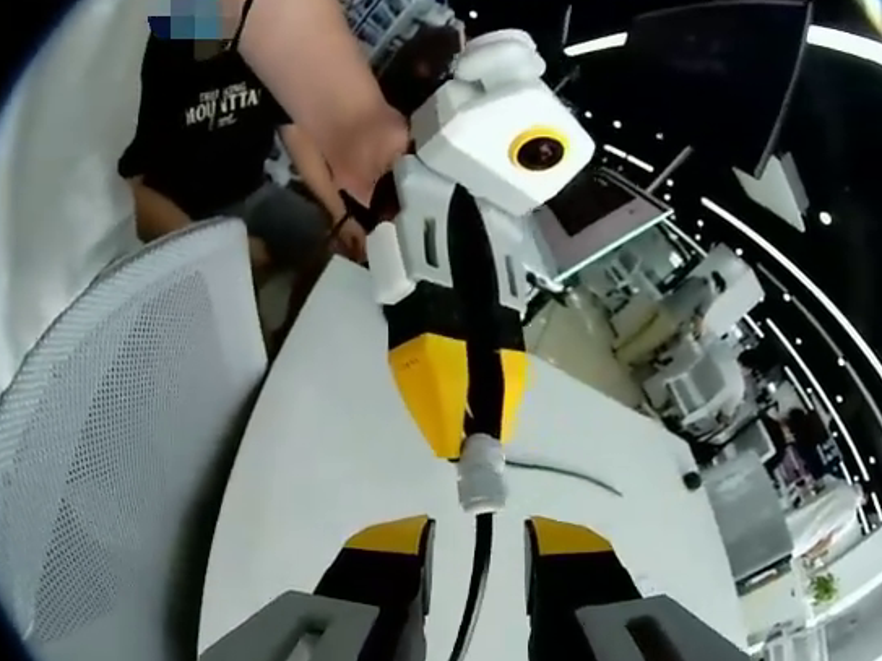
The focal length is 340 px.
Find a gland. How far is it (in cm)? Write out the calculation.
Position in the image: (481, 478)
Edges: (459, 474), (504, 472)
Size in pixels = √((504 - 459)² + (474 - 472)²) = 45 px
Physical size ≈ 1.8 cm
Distance from the camera = focal length × physical size / size in pixels = 340 × 1.8 / 45 = 13.6 cm
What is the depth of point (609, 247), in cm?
50.6
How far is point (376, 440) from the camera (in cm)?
34.8
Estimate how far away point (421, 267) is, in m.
0.131
